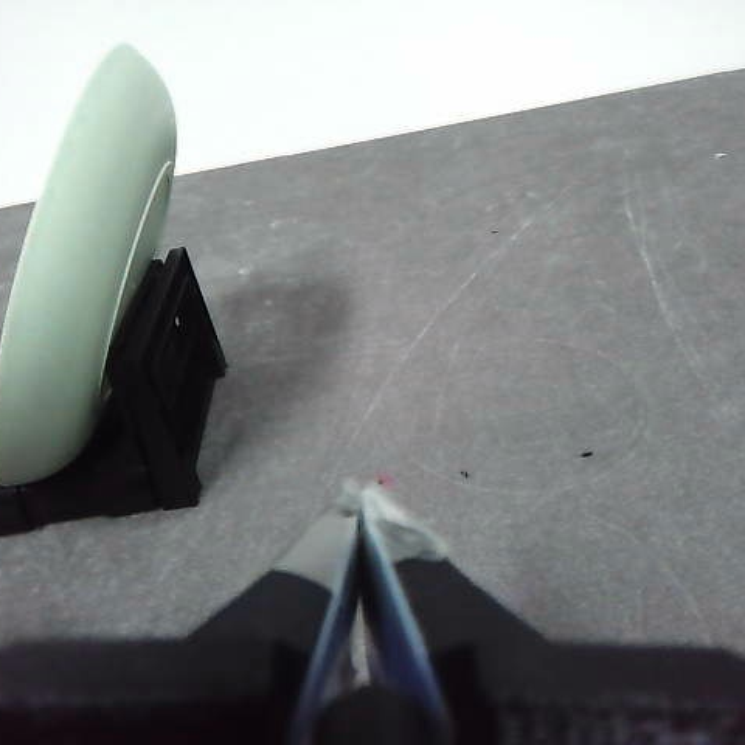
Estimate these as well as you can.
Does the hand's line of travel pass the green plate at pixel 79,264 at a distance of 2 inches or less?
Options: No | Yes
No
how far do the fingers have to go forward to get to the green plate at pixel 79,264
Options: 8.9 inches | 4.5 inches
4.5 inches
